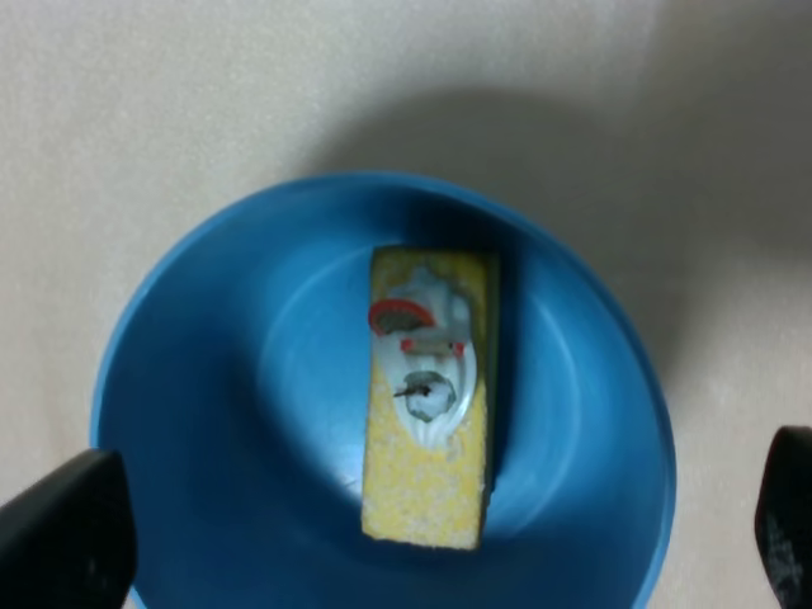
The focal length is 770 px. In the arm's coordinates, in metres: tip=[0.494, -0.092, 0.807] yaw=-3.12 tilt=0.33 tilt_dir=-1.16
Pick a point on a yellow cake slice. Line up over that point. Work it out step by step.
Yellow cake slice: pixel (430, 400)
Going straight down, the gripper lands at: (451, 436)
Gap right in the picture ≈ -0.004 m
Gap up in the picture ≈ 0.007 m
Picture right, in the arm's axes = (cos(yaw), sin(yaw)) = (cos(-3.12), sin(-3.12)) = (-1.000, -0.022)
Picture up, in the arm's axes = (-sin(yaw), cos(yaw)) = (0.022, -1.000)
Move = gap right × picture right + gap up × picture up = -0.004 × (-1.000, -0.022) + 0.007 × (0.022, -1.000) = (0.004, -0.007) m
New position = tip + move = (0.494, -0.092) + (0.004, -0.007) = (0.498, -0.099) m
Distance to move = √(0.004² + (-0.007)²) = 0.008 m
Lined up to begin with (within 0.02 m)? 0.008 < 0.02, so yes
